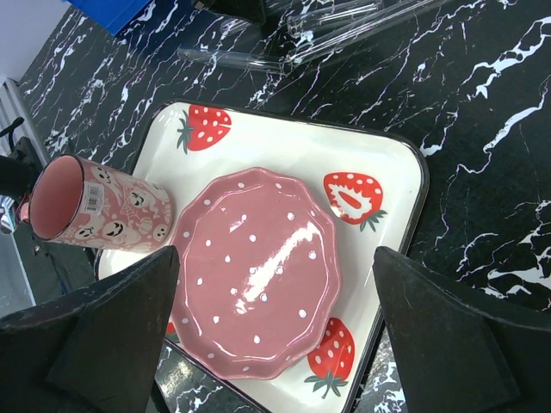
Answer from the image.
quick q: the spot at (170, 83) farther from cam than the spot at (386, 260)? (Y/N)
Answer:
Y.
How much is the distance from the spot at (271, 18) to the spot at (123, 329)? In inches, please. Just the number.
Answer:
16.1
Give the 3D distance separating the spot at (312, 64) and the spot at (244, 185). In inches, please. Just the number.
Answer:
5.9
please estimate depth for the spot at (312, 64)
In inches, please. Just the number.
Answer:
14.3
